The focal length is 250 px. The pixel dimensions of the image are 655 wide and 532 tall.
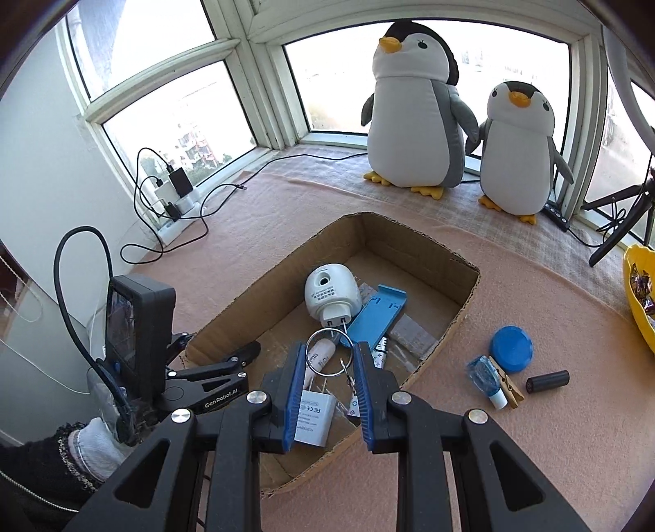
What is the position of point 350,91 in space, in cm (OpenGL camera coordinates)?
(5.0, 45.0, -46.1)

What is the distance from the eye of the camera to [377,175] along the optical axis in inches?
17.02

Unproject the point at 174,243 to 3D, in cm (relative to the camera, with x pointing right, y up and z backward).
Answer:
(-33.8, 9.0, -47.5)

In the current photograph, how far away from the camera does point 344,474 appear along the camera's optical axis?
176mm

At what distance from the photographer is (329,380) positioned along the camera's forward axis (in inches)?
9.09

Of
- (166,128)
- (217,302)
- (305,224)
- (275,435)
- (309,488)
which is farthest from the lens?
(166,128)

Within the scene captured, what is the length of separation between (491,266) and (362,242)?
0.171m

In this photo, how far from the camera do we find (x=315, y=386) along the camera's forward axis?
23.0 centimetres

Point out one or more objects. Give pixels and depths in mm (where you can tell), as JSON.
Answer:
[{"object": "black cylinder", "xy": [547, 382]}, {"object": "wooden clothespin", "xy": [508, 382], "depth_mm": 177}, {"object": "small blue-capped bottle", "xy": [486, 378], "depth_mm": 177}, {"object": "cardboard box", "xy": [467, 310]}, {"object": "blue holder", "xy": [378, 317], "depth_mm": 246}, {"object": "white charger", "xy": [312, 417], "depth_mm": 188}]

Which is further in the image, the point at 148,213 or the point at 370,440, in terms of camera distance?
the point at 148,213

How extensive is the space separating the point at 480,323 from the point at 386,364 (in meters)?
0.112

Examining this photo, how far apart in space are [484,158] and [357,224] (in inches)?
9.15

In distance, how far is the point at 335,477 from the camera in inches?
6.90

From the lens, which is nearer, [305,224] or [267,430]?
[267,430]

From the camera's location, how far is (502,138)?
0.246 meters

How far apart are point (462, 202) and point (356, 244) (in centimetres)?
20.3

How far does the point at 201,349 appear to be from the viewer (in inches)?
9.23

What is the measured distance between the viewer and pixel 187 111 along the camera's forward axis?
0.449 m
